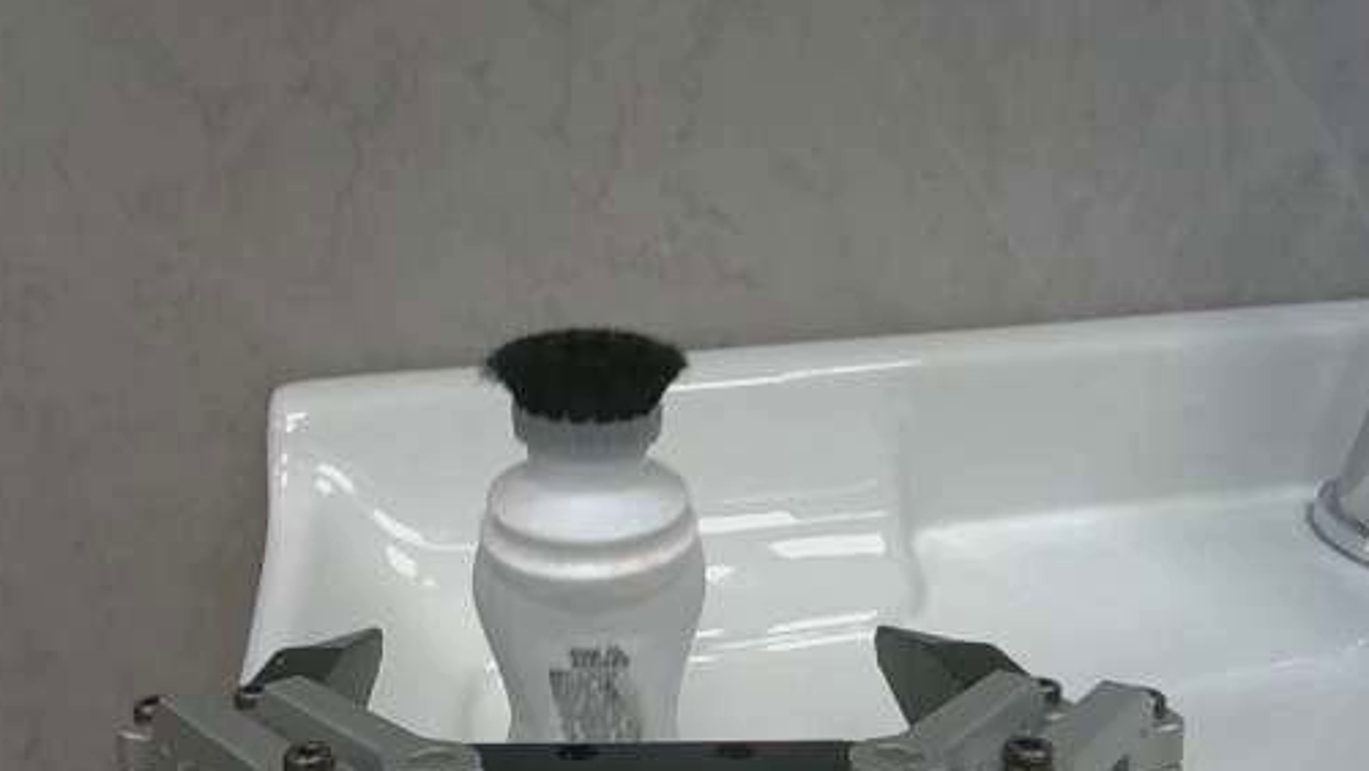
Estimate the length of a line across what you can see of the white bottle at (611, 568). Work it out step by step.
Actual span ≈ 4.1 cm
Edges: (473, 592), (700, 554)
Span in pixels = sqrt((700 - 473)^2 + (592 - 554)^2) = 230 px
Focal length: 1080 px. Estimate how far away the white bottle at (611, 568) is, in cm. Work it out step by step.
Distance = focal length * actual span / span in pixels = 1080 * 4.1 / 230 = 19.3 cm
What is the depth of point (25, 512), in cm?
38.5
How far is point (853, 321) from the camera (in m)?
0.40
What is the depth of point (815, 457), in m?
0.38
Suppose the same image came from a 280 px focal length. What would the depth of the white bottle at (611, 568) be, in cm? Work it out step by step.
Distance = focal length * actual span / span in pixels = 280 * 4.1 / 230 = 5.0 cm
